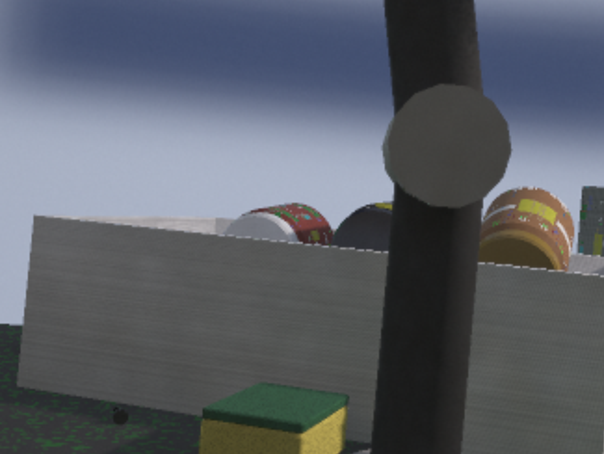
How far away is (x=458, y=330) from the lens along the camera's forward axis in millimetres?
444

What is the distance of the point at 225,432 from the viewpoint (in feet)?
1.802

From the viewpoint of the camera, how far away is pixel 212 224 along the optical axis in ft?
3.260

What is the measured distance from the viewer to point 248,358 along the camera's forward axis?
672mm

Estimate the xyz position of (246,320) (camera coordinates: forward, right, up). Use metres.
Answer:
(0.672, -0.036, -0.061)

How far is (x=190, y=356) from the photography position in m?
0.686

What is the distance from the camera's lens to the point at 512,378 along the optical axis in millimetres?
615

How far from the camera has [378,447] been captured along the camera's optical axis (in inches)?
17.86

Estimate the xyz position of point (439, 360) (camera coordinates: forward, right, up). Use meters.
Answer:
(0.441, 0.060, -0.058)

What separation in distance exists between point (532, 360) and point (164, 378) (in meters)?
0.246

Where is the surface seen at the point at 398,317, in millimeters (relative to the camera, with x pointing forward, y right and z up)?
(447, 43, -40)

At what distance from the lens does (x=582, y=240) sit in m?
1.037

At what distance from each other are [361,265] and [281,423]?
141mm

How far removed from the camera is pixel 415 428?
0.443 metres

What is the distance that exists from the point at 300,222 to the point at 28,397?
0.836 feet
